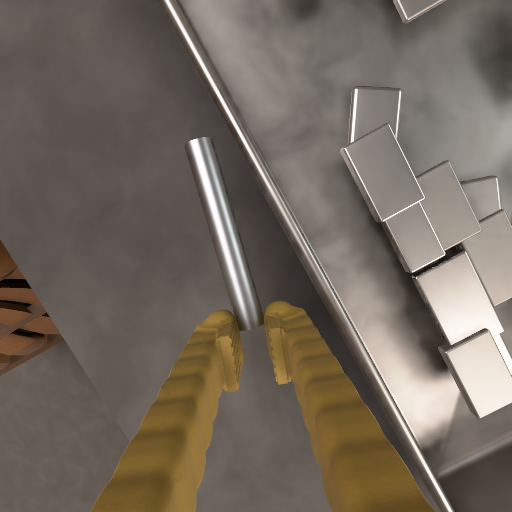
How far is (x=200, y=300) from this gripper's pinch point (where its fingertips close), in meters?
0.082

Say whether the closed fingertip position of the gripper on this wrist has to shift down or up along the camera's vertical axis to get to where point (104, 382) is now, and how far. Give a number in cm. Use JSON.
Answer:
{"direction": "down", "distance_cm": 5.6}

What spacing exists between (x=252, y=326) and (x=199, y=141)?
0.382 ft

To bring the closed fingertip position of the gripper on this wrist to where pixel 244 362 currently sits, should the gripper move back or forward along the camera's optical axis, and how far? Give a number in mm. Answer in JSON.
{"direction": "forward", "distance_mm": 73}

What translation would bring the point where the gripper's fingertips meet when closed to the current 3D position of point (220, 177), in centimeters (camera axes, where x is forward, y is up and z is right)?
(-1.3, 10.1, -2.0)

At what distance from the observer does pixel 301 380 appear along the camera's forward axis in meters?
0.140

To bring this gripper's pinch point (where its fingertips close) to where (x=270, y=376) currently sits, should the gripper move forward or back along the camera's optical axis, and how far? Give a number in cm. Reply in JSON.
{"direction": "forward", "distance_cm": 7.5}

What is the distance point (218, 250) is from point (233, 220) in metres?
0.021

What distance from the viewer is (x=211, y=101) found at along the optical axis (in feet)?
0.905

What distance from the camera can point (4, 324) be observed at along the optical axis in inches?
22.19

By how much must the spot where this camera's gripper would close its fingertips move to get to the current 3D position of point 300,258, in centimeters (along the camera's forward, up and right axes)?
(3.4, 5.2, 3.5)

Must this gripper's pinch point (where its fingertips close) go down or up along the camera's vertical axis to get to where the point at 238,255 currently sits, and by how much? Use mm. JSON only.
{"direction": "up", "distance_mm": 54}

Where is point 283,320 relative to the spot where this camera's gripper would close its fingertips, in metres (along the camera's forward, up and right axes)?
(-0.020, 0.015, 0.018)

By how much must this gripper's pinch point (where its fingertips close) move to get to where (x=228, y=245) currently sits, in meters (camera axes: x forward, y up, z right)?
(-0.014, 0.060, -0.015)

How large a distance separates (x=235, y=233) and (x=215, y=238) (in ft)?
0.041

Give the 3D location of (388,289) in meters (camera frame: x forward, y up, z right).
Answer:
(0.287, -0.027, 0.108)

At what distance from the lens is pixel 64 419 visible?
3.523 feet

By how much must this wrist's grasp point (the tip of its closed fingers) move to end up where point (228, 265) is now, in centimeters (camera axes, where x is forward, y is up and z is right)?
(-1.3, 4.8, -1.5)

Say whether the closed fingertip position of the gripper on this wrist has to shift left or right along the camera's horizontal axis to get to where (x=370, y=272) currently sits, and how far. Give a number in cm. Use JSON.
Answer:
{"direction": "right", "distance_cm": 9.5}

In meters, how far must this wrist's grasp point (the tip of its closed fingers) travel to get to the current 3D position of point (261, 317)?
0.017
